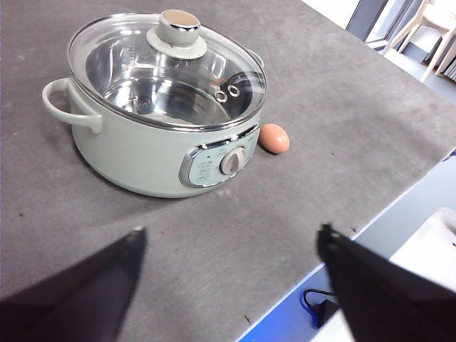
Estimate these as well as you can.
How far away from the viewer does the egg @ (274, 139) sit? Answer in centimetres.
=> around 53.6 cm
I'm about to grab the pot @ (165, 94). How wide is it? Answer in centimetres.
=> around 24.5 cm
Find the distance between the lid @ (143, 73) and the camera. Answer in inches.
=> around 18.5 in
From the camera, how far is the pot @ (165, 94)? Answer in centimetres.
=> around 49.5 cm
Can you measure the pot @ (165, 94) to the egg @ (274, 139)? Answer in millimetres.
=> around 188 mm
